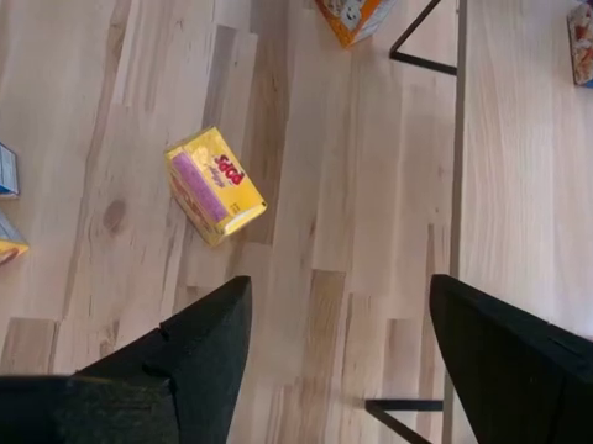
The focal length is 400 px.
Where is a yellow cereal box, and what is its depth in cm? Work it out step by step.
Location: (214, 190)
Opposite edges: (181, 142), (239, 228)
Apparent size = sqrt((239 - 181)**2 + (228 - 142)**2) = 104 px
Real size ~ 7.2 cm
Distance from the camera = focal length * real size / apparent size = 400 * 7.2 / 104 = 27.7 cm
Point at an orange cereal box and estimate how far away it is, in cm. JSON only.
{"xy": [351, 20], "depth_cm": 43.2}
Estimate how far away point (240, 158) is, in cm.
41.7
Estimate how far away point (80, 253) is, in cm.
36.5
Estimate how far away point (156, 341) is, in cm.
6.9
